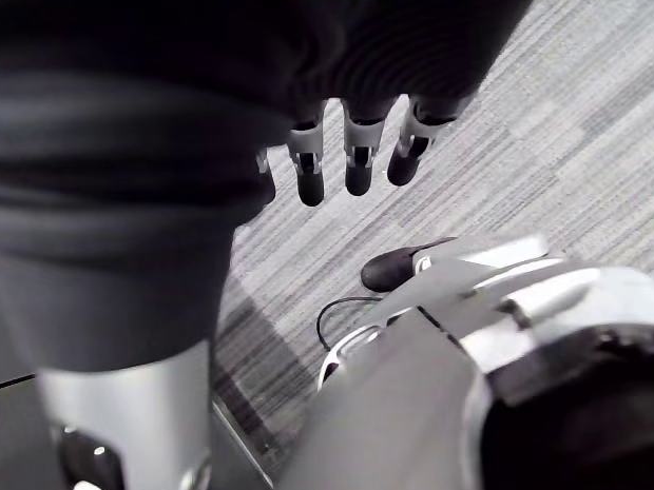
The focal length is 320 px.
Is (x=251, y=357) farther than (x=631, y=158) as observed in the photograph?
Yes

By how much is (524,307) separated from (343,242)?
530mm

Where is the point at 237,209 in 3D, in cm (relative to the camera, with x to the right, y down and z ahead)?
(-1.7, -0.7, 6.1)

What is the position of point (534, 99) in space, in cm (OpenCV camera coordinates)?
(37.6, -26.4, 59.2)

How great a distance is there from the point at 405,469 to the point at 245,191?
0.10m

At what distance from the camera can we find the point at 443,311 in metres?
0.17

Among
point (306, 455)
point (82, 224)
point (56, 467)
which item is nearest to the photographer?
point (82, 224)

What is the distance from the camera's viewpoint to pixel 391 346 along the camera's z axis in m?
0.16

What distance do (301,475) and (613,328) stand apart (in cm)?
12.9

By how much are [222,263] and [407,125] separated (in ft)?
0.38

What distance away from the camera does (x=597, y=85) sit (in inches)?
22.34

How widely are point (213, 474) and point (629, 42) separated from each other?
3.109 ft

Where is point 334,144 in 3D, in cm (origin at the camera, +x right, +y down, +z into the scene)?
(1.7, -21.2, 68.1)

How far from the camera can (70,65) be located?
0.04 m

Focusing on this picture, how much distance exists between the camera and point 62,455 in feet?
0.22

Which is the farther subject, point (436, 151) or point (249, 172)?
point (436, 151)

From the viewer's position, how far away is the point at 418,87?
0.08 meters

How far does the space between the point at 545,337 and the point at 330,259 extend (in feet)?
1.82

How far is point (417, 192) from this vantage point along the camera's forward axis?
634 millimetres

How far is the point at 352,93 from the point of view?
0.08 m

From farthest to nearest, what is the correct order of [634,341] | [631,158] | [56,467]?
[631,158]
[56,467]
[634,341]

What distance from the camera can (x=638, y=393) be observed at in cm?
9.3

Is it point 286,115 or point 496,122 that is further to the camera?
point 496,122
